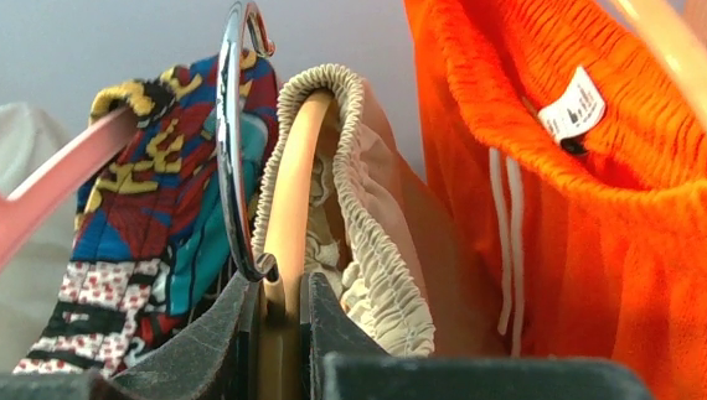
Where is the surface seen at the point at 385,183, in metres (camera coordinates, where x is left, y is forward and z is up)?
(-0.012, 0.213, 0.006)

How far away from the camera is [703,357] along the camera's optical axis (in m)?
0.167

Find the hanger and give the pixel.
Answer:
(288, 191)

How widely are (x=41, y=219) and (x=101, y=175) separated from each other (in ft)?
0.141

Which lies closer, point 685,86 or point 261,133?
point 685,86

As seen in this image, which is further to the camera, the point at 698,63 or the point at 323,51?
the point at 323,51

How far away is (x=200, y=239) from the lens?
0.272 metres

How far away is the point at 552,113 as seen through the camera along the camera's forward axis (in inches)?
10.64

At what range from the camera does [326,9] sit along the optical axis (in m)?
0.533

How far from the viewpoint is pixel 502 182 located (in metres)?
0.297

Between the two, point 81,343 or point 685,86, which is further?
point 81,343

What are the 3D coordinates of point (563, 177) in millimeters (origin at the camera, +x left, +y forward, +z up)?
(-70, 188, 7)

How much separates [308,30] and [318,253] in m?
0.410

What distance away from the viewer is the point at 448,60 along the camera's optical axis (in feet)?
0.917

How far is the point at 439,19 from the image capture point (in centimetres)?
29.1

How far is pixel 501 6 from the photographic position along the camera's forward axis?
300 millimetres

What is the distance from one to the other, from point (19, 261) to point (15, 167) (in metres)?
0.065

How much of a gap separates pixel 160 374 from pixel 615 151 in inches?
8.67
